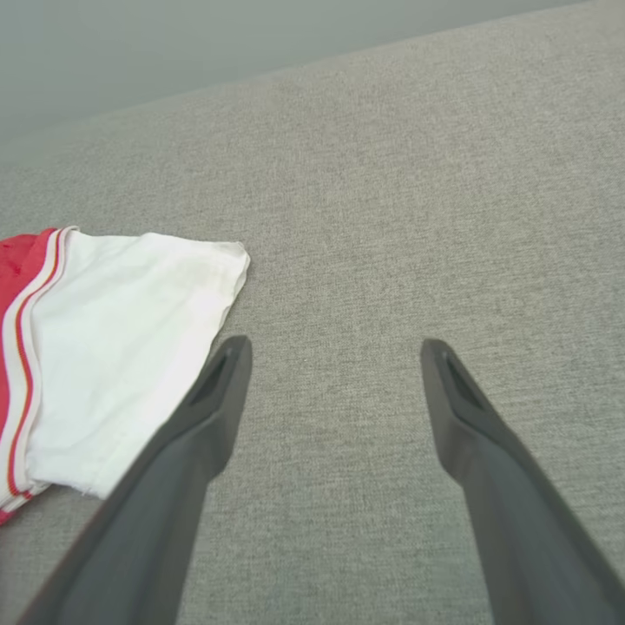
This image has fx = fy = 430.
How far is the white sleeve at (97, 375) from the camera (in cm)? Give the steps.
Real span: about 13.0 cm
Opposite edges: (45, 481), (167, 236)
Span in pixels = sqrt((167 - 45)^2 + (481 - 236)^2) = 274 px
Distance from the camera = focal length * real span / span in pixels = 430 * 13.0 / 274 = 20.4 cm
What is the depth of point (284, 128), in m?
0.290
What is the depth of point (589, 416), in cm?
15.2
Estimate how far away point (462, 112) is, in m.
0.260
